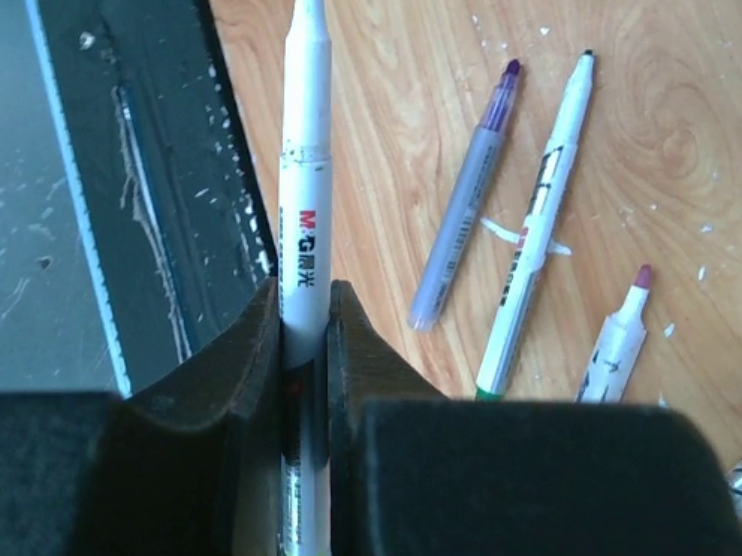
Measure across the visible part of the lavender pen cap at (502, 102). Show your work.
Physical size ≈ 2.4 cm
Edge pixels: (491, 129), (518, 64)
Apparent size = √((518 − 491)² + (129 − 64)²) = 70 px
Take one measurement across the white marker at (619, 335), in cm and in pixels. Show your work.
Physical size ≈ 1.3 cm
Edge pixels: (602, 329), (641, 344)
Apparent size = √((641 − 602)² + (344 − 329)²) = 42 px
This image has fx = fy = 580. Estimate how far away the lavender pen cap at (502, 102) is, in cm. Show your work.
Distance from the camera = focal length × physical size ÷ apparent size = 580 × 2.4 ÷ 70 = 19.9 cm
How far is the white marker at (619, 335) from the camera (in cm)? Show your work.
Distance from the camera = focal length × physical size ÷ apparent size = 580 × 1.3 ÷ 42 = 18.0 cm
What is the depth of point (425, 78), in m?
0.228
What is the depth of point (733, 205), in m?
0.176
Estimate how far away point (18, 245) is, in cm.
38.0
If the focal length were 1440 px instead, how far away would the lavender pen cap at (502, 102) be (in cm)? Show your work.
Distance from the camera = focal length × physical size ÷ apparent size = 1440 × 2.4 ÷ 70 = 49.4 cm
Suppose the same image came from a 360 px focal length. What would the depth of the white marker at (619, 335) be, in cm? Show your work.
Distance from the camera = focal length × physical size ÷ apparent size = 360 × 1.3 ÷ 42 = 11.1 cm
